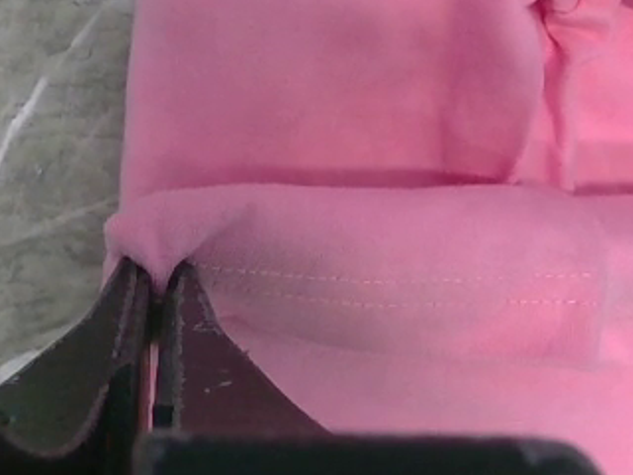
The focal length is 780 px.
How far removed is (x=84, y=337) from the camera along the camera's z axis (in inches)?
3.94

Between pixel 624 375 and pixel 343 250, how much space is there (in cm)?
10.5

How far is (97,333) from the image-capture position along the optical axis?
0.335 ft

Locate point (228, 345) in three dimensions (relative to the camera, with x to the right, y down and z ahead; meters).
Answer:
(-0.012, 0.014, 0.101)

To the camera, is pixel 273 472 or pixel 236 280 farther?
pixel 236 280

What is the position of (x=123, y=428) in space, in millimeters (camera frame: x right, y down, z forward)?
(-18, 18, 72)

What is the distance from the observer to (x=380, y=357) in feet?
0.654

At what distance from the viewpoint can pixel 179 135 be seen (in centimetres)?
17.3

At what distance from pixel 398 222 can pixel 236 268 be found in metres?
0.040

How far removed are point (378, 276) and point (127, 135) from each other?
0.065 meters

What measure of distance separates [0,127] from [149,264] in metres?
0.053

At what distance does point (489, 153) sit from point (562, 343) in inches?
2.08

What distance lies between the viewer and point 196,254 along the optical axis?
6.11 inches

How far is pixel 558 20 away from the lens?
0.640 ft

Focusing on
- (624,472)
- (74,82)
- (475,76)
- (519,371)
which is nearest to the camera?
(74,82)

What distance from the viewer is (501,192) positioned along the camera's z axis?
197mm

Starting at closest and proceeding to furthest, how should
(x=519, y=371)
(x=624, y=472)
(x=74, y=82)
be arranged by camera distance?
(x=74, y=82) → (x=519, y=371) → (x=624, y=472)

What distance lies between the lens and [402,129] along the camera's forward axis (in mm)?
194

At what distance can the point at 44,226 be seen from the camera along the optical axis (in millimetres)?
174

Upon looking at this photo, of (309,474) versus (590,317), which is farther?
(590,317)

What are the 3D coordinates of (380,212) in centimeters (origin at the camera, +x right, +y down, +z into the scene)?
(1.4, -0.6, 18.0)

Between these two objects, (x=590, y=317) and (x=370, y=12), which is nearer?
(x=370, y=12)
